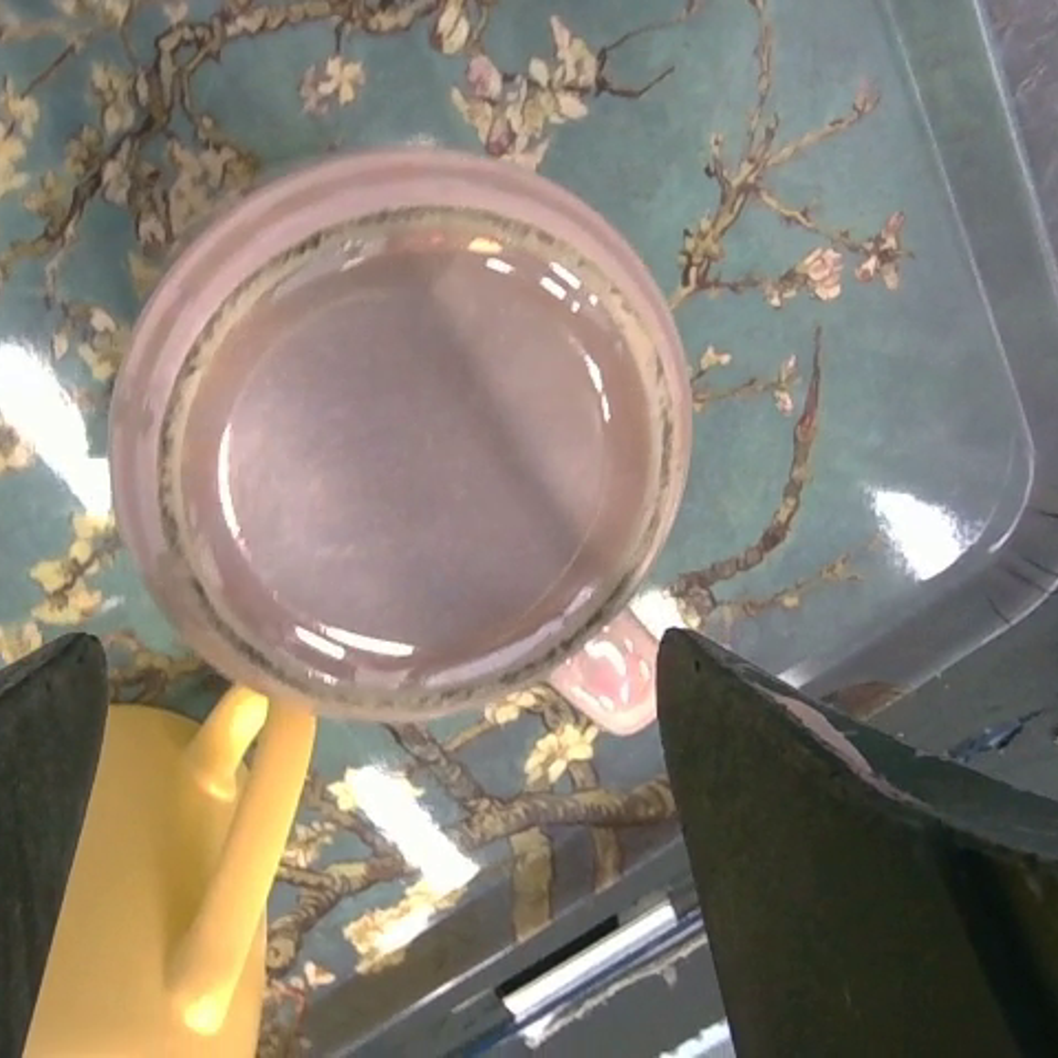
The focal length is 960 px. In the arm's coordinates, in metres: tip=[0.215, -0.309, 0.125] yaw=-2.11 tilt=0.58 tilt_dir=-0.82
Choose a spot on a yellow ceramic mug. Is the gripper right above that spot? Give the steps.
Yellow ceramic mug: pixel (150, 990)
Going straight down, the gripper lands at: (377, 650)
Error right in the picture ≈ -0.043 m
Error up in the picture ≈ -0.080 m
Picture right, in the arm's axes = (cos(yaw), sin(yaw)) = (cos(-2.11), sin(-2.11)) = (-0.513, -0.858)
Picture up, in the arm's axes = (-sin(yaw), cos(yaw)) = (0.858, -0.513)
Move = error right * picture right + error up * picture up = -0.043 * (-0.513, -0.858) + (-0.080) * (0.858, -0.513) = (-0.047, 0.078) m
New position = tip + move = (0.215, -0.309) + (-0.047, 0.078) = (0.168, -0.231) m
Length of the move = sqrt((-0.047)^2 + 0.078^2) = 0.091 m
Lined up (within 0.02 m)? 0.091 >= 0.02, so no
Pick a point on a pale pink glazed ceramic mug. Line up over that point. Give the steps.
Pale pink glazed ceramic mug: pixel (404, 417)
Going straight down, the gripper lands at: (377, 650)
Error right in the picture ≈ 0.002 m
Error up in the picture ≈ 0.039 m
Picture right, in the arm's axes = (cos(yaw), sin(yaw)) = (cos(-2.11), sin(-2.11)) = (-0.513, -0.858)
Picture up, in the arm's axes = (-sin(yaw), cos(yaw)) = (0.858, -0.513)
Move = error right * picture right + error up * picture up = 0.002 * (-0.513, -0.858) + 0.039 * (0.858, -0.513) = (0.032, -0.022) m
New position = tip + move = (0.215, -0.309) + (0.032, -0.022) = (0.247, -0.331) m
Length of the move = sqrt(0.032^2 + (-0.022)^2) = 0.039 m
Lined up before the move (within 0.02 m)? 0.039 >= 0.02, so no
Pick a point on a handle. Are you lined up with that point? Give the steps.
Handle: pixel (208, 957)
Going straight down, the gripper lands at: (377, 650)
Error right in the picture ≈ -0.032 m
Error up in the picture ≈ -0.077 m
Picture right, in the arm's axes = (cos(yaw), sin(yaw)) = (cos(-2.11), sin(-2.11)) = (-0.513, -0.858)
Picture up, in the arm's axes = (-sin(yaw), cos(yaw)) = (0.858, -0.513)
Move = error right * picture right + error up * picture up = -0.032 * (-0.513, -0.858) + (-0.077) * (0.858, -0.513) = (-0.050, 0.067) m
New position = tip + move = (0.215, -0.309) + (-0.050, 0.067) = (0.165, -0.242) m
Length of the move = sqrt((-0.050)^2 + 0.067^2) = 0.084 m
Lined up (within 0.02 m)? 0.084 >= 0.02, so no
